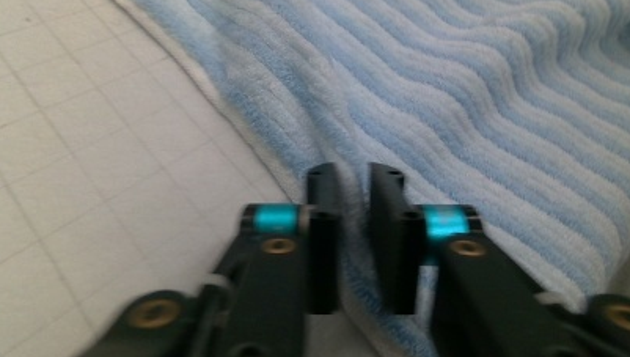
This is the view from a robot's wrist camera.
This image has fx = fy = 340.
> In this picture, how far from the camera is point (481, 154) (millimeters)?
129 mm.
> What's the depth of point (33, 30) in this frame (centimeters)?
14.4 cm.
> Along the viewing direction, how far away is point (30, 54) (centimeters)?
13.7 cm.
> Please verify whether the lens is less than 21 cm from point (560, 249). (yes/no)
Yes.
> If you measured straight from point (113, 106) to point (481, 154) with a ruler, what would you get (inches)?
5.6 in.
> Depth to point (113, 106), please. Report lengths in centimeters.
13.0 cm.
